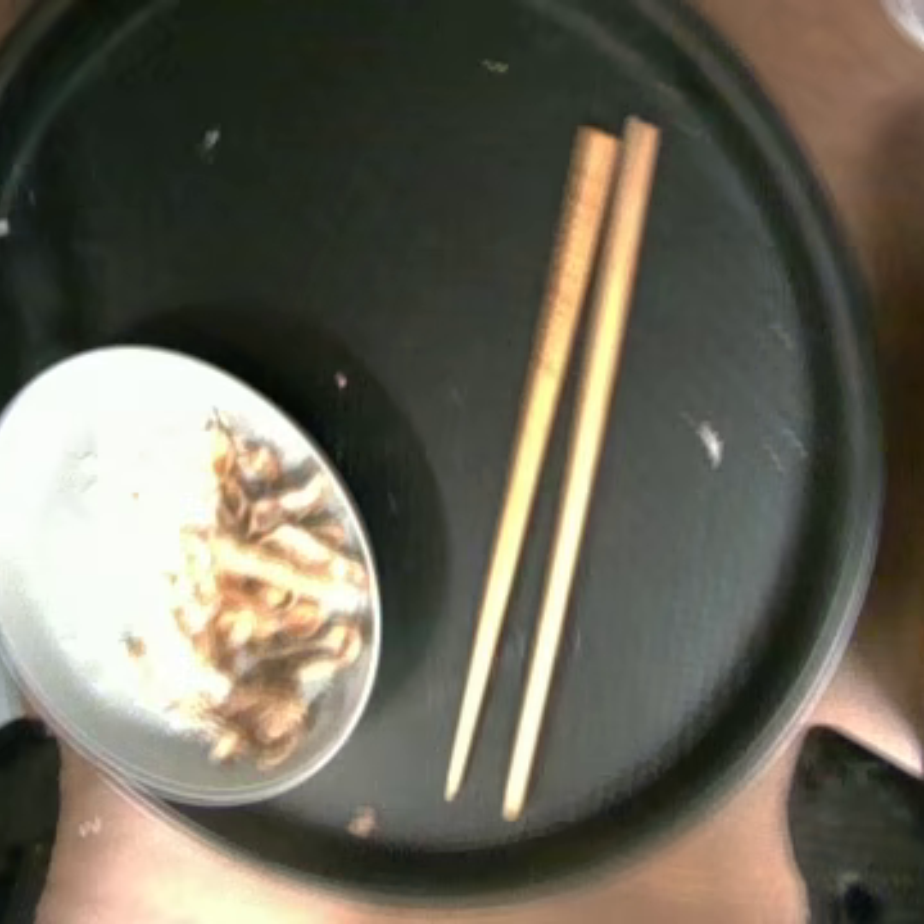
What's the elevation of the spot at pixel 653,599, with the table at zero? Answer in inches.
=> 0.0in
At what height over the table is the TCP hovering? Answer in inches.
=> 7.5in
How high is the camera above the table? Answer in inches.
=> 10.7in
